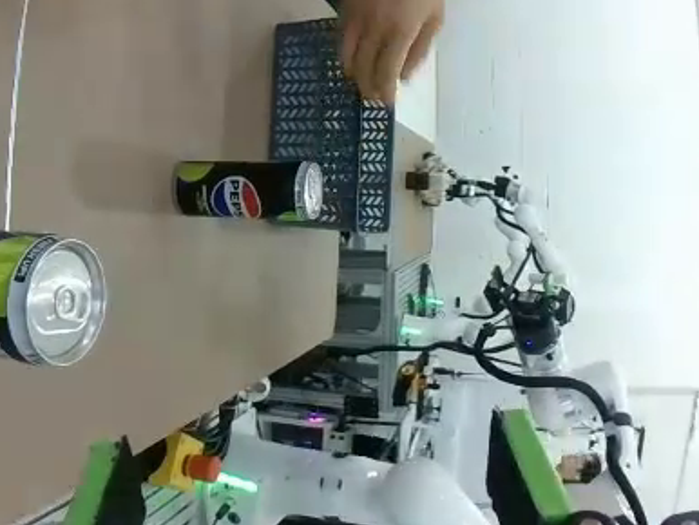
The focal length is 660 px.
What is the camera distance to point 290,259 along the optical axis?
95.7 cm

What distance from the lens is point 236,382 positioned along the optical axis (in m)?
0.793

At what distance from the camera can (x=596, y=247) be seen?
4.284m

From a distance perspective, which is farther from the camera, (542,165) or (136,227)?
(542,165)

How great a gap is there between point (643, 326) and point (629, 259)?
1.570ft

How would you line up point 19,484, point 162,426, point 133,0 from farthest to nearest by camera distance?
point 162,426
point 133,0
point 19,484

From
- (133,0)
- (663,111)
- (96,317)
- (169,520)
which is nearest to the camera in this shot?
(96,317)

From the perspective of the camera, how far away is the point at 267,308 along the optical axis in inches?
34.77

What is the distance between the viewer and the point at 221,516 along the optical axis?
984mm

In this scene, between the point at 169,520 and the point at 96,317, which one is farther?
the point at 169,520

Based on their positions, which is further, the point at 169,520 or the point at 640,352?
the point at 640,352

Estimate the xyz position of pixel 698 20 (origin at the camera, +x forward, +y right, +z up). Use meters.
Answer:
(3.932, 2.468, 1.635)

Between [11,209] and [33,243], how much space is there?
0.630ft

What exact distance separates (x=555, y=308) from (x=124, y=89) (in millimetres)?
817

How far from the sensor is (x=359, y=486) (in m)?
0.976

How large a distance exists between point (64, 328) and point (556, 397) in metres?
0.981

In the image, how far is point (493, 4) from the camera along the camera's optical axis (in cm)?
430.5

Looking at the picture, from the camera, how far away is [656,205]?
4144 mm

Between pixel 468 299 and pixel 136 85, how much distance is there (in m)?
4.016

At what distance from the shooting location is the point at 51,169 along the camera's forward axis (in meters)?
0.443

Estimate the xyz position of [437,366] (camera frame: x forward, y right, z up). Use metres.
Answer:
(3.267, 0.446, -0.523)

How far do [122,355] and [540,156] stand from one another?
13.596 feet

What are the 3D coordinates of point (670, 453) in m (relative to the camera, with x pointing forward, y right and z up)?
(4.215, 2.324, -1.372)
